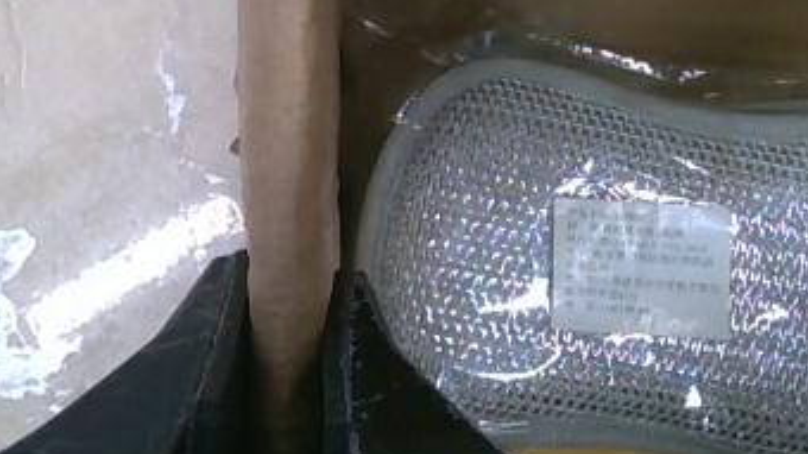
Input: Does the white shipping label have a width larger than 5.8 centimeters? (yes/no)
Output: no
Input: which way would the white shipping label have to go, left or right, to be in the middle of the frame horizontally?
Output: left
